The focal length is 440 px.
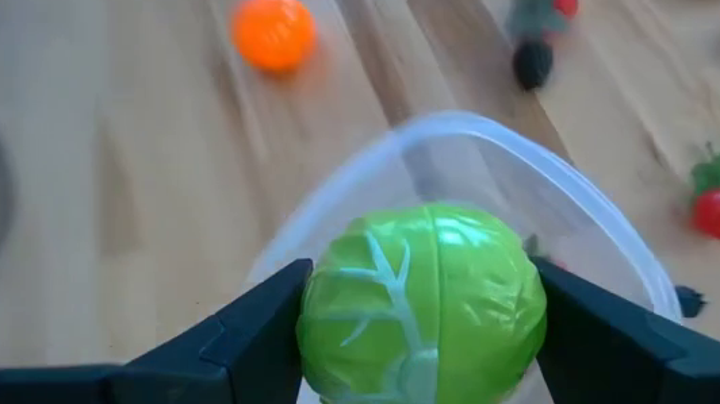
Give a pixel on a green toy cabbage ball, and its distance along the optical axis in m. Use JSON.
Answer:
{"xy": [421, 316], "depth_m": 0.076}

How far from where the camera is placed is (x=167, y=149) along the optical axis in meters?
0.30

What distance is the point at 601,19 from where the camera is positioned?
252 millimetres

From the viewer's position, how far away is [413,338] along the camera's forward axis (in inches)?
3.01

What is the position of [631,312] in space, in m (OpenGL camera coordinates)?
(0.046, -0.019, -0.072)

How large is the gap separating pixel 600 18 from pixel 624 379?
10.01 inches

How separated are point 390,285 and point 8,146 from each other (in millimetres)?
383

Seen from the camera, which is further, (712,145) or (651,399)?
(712,145)

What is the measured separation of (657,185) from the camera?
0.731 feet

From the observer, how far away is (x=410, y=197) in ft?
0.83

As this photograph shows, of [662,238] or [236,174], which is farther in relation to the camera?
[236,174]

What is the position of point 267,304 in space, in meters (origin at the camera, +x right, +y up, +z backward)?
(-0.017, -0.019, -0.080)

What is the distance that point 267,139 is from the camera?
28.7 cm

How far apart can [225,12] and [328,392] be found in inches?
12.36

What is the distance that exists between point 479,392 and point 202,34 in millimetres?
324

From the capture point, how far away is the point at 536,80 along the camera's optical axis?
0.803ft

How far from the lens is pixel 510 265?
0.269ft

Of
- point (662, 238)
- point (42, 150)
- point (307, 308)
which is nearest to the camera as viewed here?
point (307, 308)
